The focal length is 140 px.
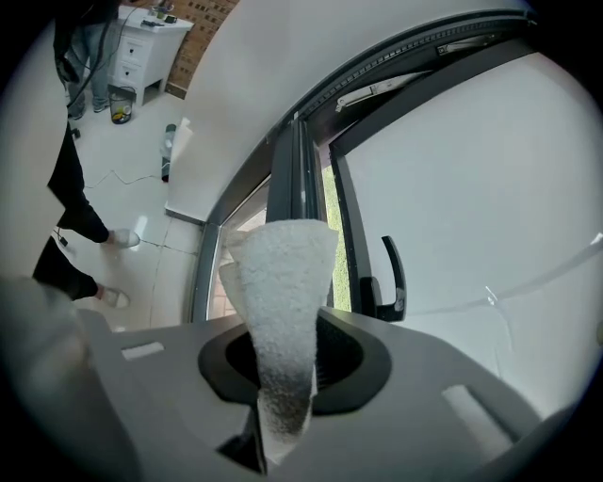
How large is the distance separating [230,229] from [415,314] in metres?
0.92

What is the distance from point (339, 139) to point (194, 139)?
0.44 metres

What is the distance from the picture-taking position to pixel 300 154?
0.717ft

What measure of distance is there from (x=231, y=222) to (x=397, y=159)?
0.80 metres

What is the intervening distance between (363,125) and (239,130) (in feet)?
1.09

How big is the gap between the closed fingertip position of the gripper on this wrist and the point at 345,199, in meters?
0.22

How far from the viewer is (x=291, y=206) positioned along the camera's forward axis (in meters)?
0.19

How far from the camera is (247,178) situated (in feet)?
1.59

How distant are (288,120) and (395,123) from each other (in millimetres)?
252

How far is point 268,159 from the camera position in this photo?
412 mm

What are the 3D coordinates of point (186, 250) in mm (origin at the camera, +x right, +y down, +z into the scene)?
(-705, 83, 724)

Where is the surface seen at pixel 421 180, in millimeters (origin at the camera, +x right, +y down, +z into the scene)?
(198, -95, 186)

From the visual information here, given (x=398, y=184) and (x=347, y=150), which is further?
(x=347, y=150)

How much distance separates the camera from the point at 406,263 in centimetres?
18.9

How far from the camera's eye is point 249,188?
0.53 meters

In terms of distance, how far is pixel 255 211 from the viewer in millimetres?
667

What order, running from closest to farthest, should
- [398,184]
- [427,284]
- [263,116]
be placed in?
[427,284]
[398,184]
[263,116]

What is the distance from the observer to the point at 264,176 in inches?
18.81

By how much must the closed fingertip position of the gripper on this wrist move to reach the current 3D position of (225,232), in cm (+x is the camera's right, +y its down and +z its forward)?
(-47.1, -8.6, 72.0)

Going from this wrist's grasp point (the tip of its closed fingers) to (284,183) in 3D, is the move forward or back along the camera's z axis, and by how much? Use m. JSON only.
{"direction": "forward", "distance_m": 0.119}

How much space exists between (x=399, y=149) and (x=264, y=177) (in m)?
0.42

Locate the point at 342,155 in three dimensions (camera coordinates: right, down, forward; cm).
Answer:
(10.3, -21.0, 33.1)

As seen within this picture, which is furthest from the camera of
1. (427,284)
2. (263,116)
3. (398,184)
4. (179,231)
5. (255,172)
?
(179,231)

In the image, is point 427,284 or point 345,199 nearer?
point 427,284

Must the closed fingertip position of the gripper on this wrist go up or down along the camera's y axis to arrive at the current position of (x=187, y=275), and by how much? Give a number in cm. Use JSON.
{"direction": "down", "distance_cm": 17.6}

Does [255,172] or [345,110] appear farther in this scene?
[255,172]

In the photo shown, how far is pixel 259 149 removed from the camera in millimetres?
378
